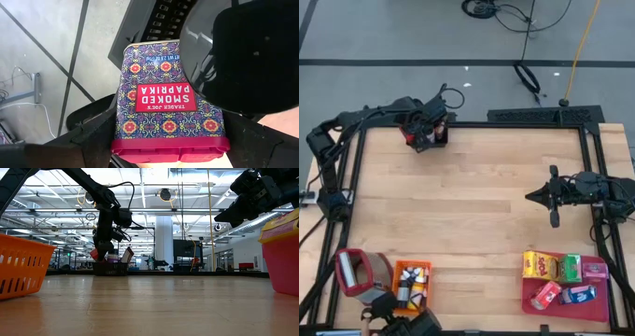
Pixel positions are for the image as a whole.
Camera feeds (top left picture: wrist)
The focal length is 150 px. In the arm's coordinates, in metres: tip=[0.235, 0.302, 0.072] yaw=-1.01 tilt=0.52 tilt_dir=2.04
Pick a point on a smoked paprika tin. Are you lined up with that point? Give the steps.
Smoked paprika tin: pixel (171, 100)
Spot straight below the gripper: (164, 111)
Offset right in the picture ≈ 0.009 m
Offset up in the picture ≈ 0.014 m
Picture right, in the arm's axes = (cos(yaw), sin(yaw)) = (cos(-1.01), sin(-1.01)) = (0.532, -0.847)
Picture up, in the arm's axes = (-sin(yaw), cos(yaw)) = (0.847, 0.532)
Move = offset right × picture right + offset up × picture up = 0.009 × (0.532, -0.847) + 0.014 × (0.847, 0.532) = (0.017, 0.000) m
New position = tip + move = (0.235, 0.302) + (0.017, 0.000) = (0.252, 0.302) m
Length of the move = √(0.017² + 0.000²) = 0.017 m
Lined up (within 0.02 m)? 0.017 < 0.02, so yes
